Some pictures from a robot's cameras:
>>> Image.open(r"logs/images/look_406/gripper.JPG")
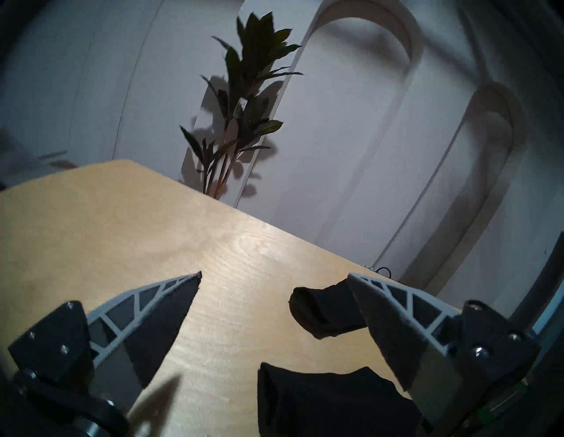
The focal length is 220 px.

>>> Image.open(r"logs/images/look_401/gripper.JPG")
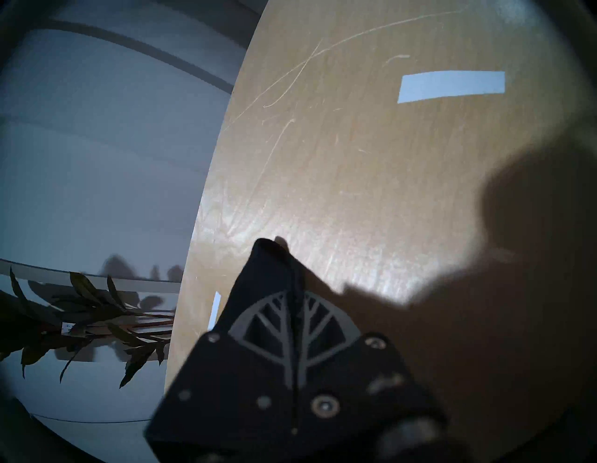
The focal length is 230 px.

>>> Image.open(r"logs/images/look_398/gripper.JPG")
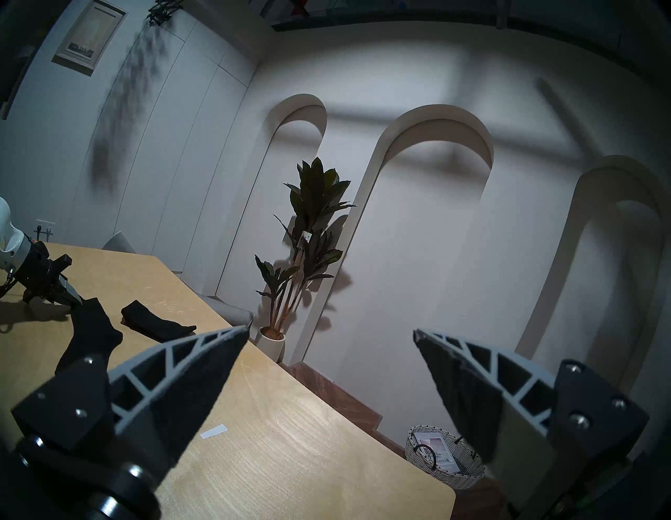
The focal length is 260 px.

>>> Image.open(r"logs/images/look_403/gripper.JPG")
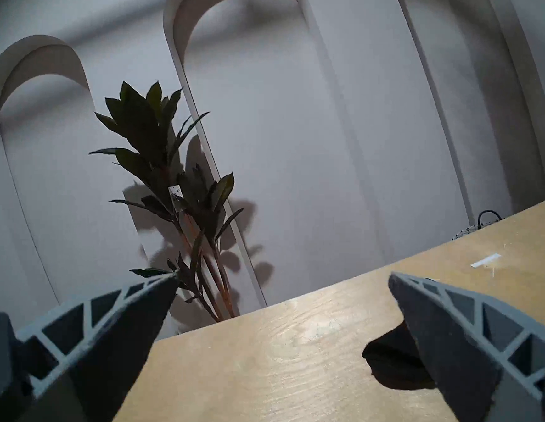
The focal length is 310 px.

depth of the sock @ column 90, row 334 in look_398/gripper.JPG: 40 cm
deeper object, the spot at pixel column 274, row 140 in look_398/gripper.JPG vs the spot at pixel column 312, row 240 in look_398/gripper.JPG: the spot at pixel column 274, row 140 in look_398/gripper.JPG
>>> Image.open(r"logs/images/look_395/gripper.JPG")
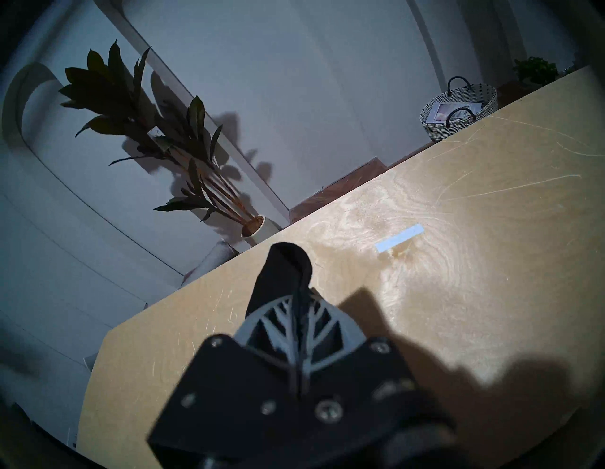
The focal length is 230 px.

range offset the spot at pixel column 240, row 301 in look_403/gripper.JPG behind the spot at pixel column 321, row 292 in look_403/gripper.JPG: 124 cm
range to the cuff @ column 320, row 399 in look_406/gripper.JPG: 18 cm
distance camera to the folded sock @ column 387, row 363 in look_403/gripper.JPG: 26 cm
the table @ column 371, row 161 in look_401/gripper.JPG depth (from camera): 10 cm
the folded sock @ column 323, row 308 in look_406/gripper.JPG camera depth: 27 cm
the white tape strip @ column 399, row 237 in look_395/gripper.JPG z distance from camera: 20 cm
